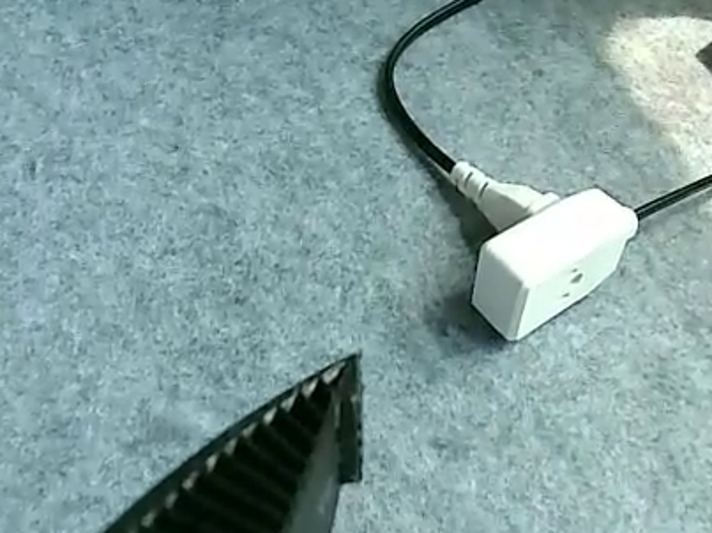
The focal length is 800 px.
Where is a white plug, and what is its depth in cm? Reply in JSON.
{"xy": [550, 260], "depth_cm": 22.4}
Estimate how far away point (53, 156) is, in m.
0.24
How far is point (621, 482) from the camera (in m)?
0.22
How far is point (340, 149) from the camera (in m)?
0.27
